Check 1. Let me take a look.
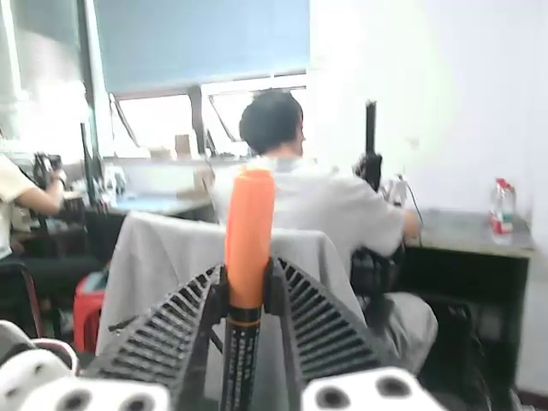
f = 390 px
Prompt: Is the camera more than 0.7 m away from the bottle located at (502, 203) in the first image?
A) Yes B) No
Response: A) Yes

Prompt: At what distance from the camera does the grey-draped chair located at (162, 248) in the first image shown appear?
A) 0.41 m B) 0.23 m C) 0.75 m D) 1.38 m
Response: C) 0.75 m

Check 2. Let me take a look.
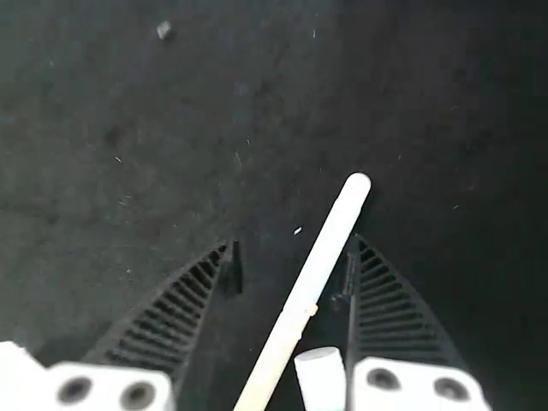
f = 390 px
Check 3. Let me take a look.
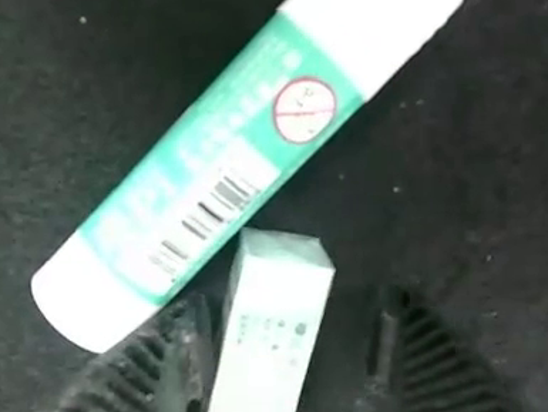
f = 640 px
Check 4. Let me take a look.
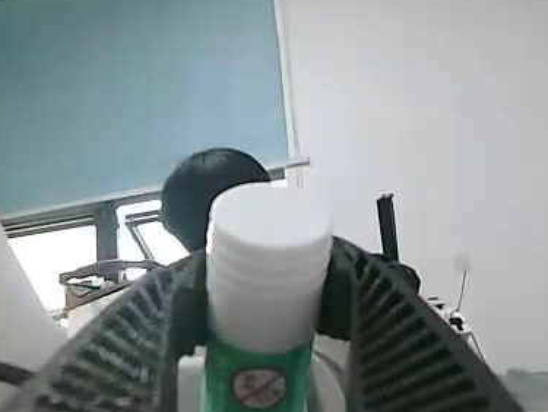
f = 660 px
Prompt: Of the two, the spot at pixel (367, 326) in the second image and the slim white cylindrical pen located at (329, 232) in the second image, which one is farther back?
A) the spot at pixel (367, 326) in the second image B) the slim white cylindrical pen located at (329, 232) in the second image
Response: B) the slim white cylindrical pen located at (329, 232) in the second image

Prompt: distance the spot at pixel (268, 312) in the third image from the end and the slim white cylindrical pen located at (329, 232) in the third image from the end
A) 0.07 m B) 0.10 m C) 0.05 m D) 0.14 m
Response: C) 0.05 m

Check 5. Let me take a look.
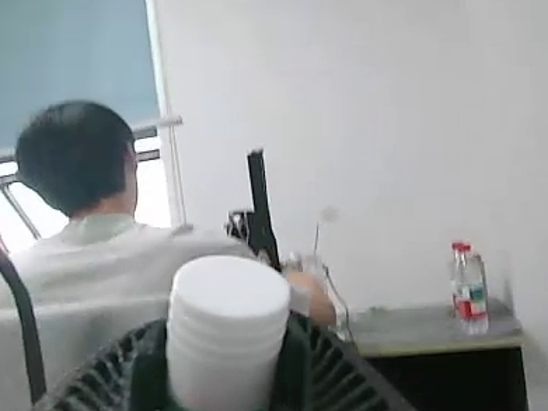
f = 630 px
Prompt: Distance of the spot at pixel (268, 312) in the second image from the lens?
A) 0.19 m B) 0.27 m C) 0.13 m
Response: A) 0.19 m

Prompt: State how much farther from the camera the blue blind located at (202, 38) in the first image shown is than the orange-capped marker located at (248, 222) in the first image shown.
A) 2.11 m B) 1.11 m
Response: A) 2.11 m

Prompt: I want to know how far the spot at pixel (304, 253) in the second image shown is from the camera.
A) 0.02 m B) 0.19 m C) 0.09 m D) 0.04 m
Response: B) 0.19 m

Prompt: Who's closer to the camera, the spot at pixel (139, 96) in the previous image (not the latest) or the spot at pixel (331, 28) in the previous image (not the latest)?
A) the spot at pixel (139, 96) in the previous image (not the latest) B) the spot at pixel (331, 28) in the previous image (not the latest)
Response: B) the spot at pixel (331, 28) in the previous image (not the latest)

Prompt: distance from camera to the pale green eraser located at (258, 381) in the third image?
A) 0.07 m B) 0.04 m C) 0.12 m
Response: C) 0.12 m

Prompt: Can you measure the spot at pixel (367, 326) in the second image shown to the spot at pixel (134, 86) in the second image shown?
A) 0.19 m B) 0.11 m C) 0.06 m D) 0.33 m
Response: A) 0.19 m

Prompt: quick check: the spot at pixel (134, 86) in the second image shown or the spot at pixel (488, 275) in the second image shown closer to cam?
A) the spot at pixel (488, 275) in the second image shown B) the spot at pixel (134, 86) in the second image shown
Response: A) the spot at pixel (488, 275) in the second image shown

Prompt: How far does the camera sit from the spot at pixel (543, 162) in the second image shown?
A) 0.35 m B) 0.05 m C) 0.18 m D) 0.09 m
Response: C) 0.18 m

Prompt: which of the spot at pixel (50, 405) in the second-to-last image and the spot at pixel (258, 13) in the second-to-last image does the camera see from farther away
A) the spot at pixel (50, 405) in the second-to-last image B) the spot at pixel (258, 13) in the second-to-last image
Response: B) the spot at pixel (258, 13) in the second-to-last image

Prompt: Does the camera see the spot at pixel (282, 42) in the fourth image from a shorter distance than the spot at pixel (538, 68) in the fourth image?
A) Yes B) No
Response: B) No

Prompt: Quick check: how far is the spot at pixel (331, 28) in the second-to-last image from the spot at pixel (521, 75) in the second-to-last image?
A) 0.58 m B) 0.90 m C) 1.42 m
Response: A) 0.58 m

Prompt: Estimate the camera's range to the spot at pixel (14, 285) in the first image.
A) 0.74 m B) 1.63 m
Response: B) 1.63 m

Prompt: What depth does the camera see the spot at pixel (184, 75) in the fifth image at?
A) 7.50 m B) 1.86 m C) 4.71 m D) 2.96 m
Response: B) 1.86 m

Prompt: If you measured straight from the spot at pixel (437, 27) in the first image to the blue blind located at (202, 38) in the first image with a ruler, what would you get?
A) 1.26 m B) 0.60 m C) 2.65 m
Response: A) 1.26 m

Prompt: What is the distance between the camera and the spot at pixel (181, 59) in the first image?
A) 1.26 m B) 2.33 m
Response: B) 2.33 m

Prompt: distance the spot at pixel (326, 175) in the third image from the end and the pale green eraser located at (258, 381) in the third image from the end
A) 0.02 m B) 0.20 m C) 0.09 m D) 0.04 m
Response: D) 0.04 m

